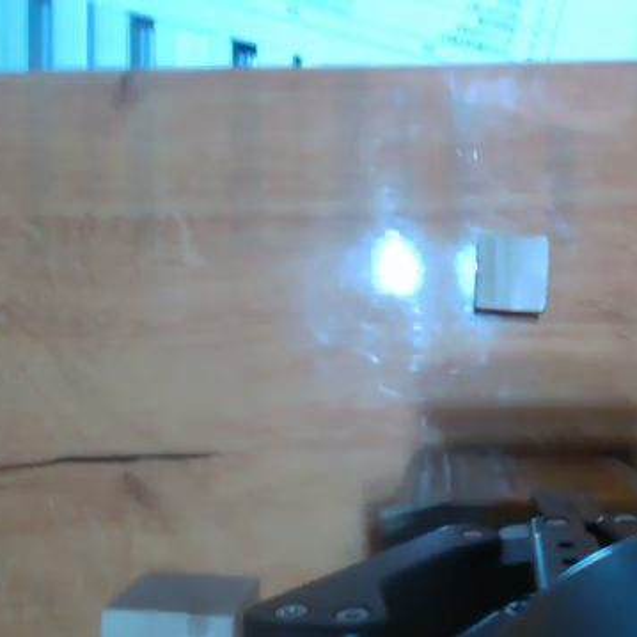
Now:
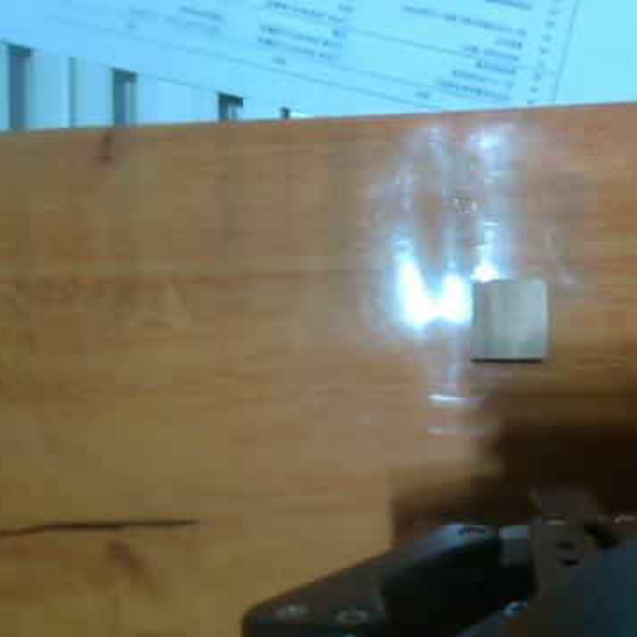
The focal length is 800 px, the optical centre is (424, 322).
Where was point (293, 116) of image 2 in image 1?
[304, 65]
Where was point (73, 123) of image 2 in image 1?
[91, 65]
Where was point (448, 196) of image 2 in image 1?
[451, 145]
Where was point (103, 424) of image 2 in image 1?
[117, 358]
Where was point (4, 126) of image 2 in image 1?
[23, 67]
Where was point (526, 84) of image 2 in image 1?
[524, 40]
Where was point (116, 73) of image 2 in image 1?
[134, 20]
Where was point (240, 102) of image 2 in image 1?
[254, 49]
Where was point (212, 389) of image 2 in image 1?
[223, 325]
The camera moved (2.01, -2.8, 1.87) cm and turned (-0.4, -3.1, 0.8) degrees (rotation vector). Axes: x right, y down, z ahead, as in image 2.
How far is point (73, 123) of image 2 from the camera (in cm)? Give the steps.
Same point in image 1: (91, 65)
Lens distortion: small
With the camera's turn undone = (91, 65) rotated by (0.4, 3.1, -0.8) degrees = (137, 69)
Disparity in x = 137 − 73 = 64 px
Pixels from centre = 137 − 424 = -287 px
Depth = (focal length × move right − pixels from centre × move ahead) ÷ disparity = (800 × 2.01 − (-287) × 1.87) ÷ 64 = (1608 − (-536.69)) ÷ 64 = 2144.69 ÷ 64 = 33.5 cm
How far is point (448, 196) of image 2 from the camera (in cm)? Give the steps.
Same point in image 1: (451, 145)
Lens distortion: small
With the camera's turn undone = (451, 145) rotated by (0.4, 3.1, -0.8) degrees = (492, 138)
Disparity in y = 138 − 196 = -58 px
Pixels from centre = 138 − 322 = -184 px
Depth = (focal length × move down − pixels from centre × move ahead) ÷ disparity = (800 × (-2.8) − (-184) × 1.87) ÷ (-58) = (-2240 − (-344.08)) ÷ (-58) = -1895.92 ÷ (-58) = 32.7 cm
